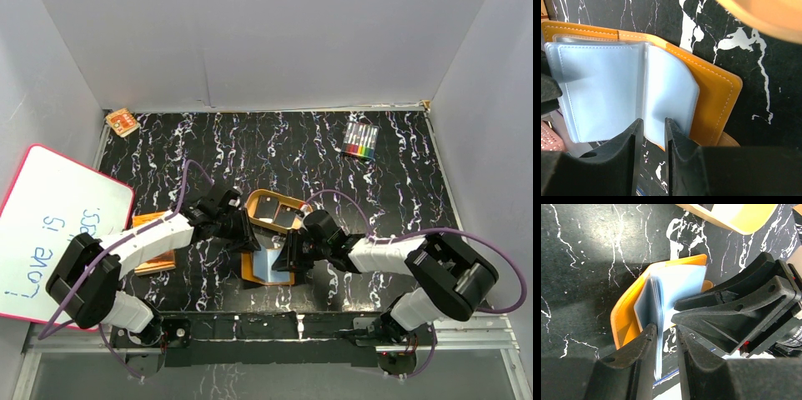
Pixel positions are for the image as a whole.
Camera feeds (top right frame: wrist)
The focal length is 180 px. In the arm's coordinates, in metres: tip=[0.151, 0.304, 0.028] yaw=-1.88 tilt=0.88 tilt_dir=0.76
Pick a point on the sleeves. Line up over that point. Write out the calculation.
Sleeves: at (602, 91)
Spot straight below the gripper: (657, 119)
Error right in the image ≈ -0.030 m
Error up in the image ≈ 0.027 m
Image right, in the arm's axes = (cos(yaw), sin(yaw)) = (cos(-1.88), sin(-1.88)) = (-0.304, -0.953)
Image up, in the arm's axes = (-sin(yaw), cos(yaw)) = (0.953, -0.304)
Move = error right · image right + error up · image up = -0.030 · (-0.304, -0.953) + 0.027 · (0.953, -0.304) = (0.035, 0.020) m
New position = tip + move = (0.151, 0.304) + (0.035, 0.020) = (0.186, 0.324) m
Length of the move = √(0.035² + 0.020²) = 0.040 m
Lined up before the move (within 0.02 m)? 0.040 ≥ 0.02, so no
